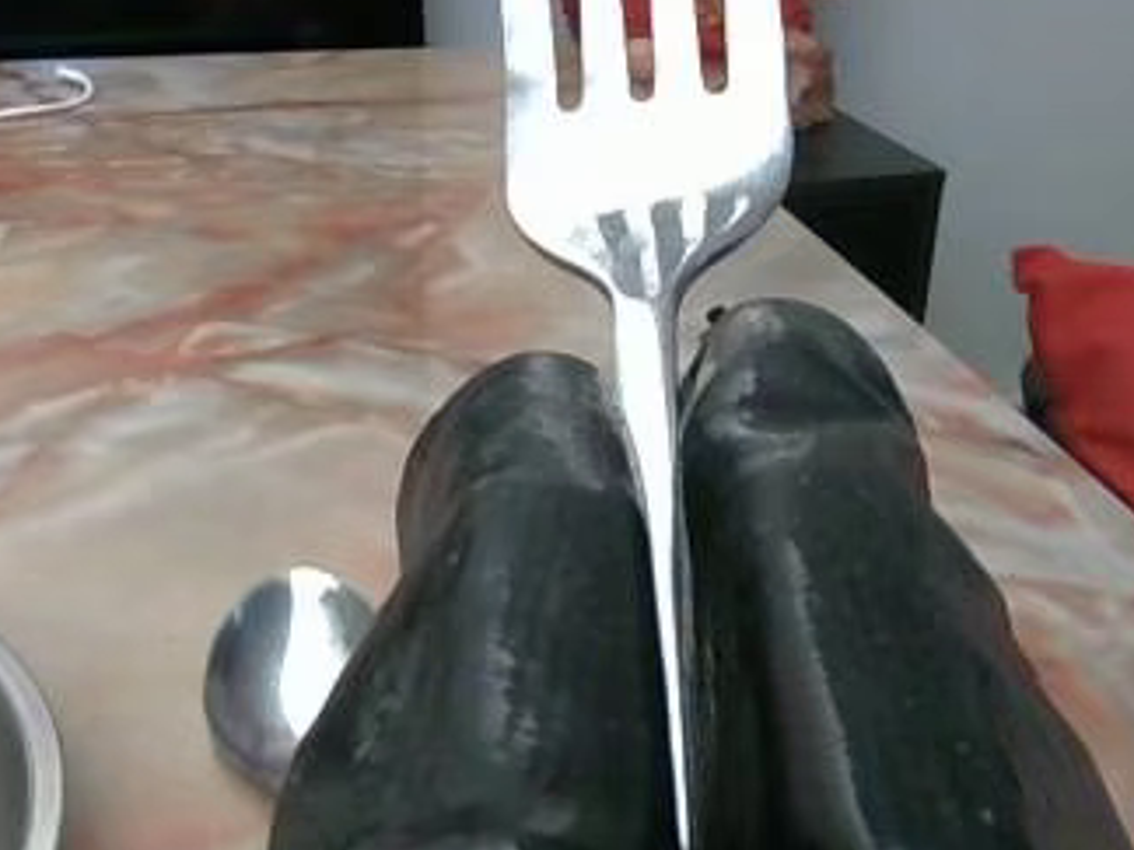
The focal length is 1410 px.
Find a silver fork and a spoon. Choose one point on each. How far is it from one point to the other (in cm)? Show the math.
Silver fork: at (649, 162), depth ≈ 11.4 cm
Spoon: at (274, 666), depth ≈ 29.8 cm
Difference in the image plane ≈ 9.0 cm
Depth difference = 29.8 − 11.4 = 18.4 cm
Distance = √(difference in the image plane² + depth difference²) = √(9.0² + 18.4²) = 20.5 cm
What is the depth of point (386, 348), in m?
0.491
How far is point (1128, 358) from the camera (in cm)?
84.6
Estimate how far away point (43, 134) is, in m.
0.729
